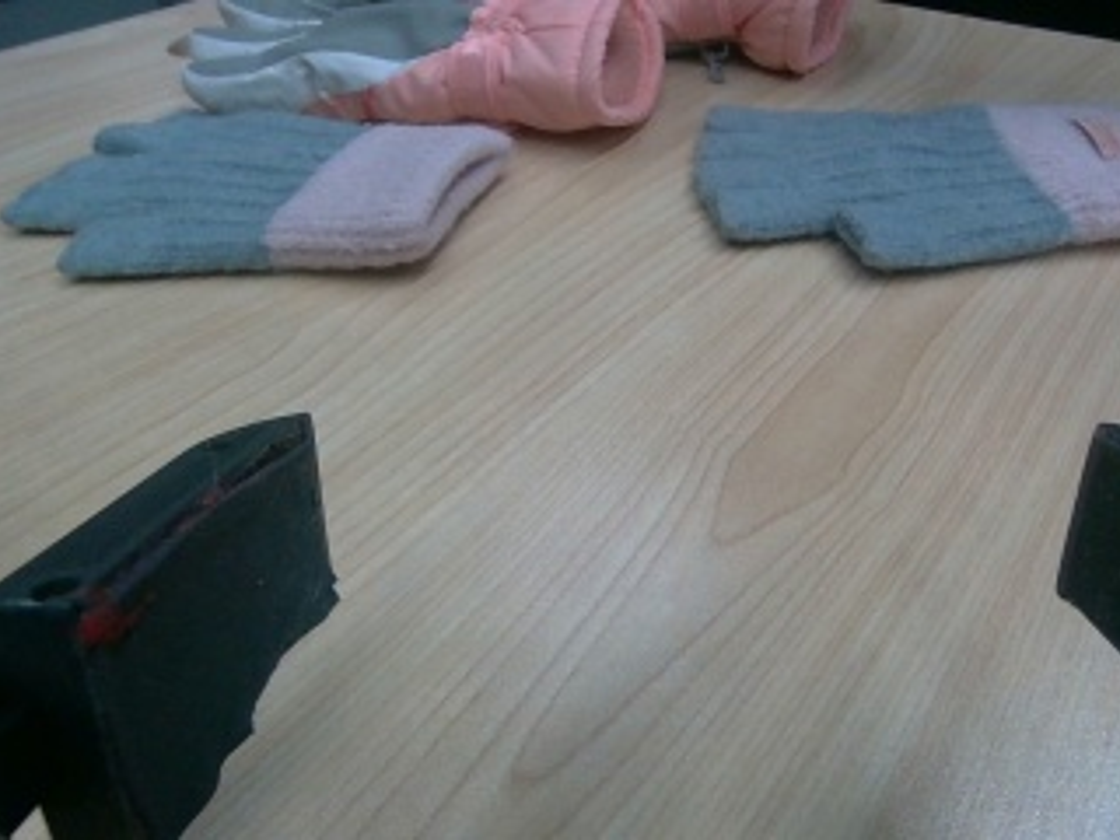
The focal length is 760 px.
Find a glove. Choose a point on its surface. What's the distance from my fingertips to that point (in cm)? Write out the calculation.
Where the fingertips would meet: pixel (687, 471), depth ≈ 11.4 cm
Glove: pixel (204, 194), depth ≈ 24.7 cm
Forward = object depth - fingertip depth = 24.7 - 11.4 = 13.3 cm
Right of the fingertips ≈ -14.7 cm
Down from the fingertips ≈ -8.2 cm
Total distance = sqrt(forward^2 + right^2 + down^2) = sqrt(13.3^2 + (-14.7)^2 + (-8.2)^2) = 21.5 cm
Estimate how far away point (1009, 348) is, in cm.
19.8
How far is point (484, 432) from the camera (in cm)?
17.9
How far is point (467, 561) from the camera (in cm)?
15.2
